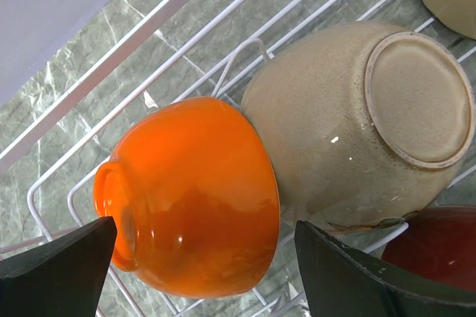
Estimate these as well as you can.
Prompt: fingertips—the orange bowl at (203, 196) distance?
a: 1.9 cm
b: 6.7 cm
c: 3.6 cm
Response: a

